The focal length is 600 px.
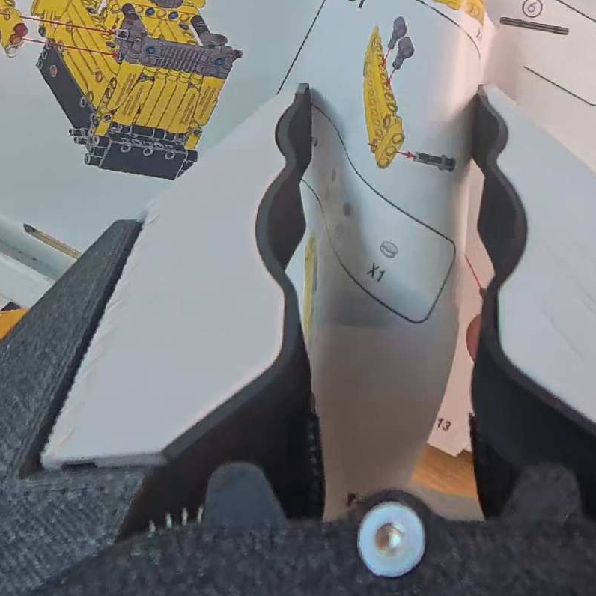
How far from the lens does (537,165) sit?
0.097m

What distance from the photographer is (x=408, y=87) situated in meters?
0.116

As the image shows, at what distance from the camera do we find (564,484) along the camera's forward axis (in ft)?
0.203

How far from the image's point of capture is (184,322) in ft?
0.270

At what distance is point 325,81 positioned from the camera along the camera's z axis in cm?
13.4

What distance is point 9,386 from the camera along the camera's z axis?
3.11 inches
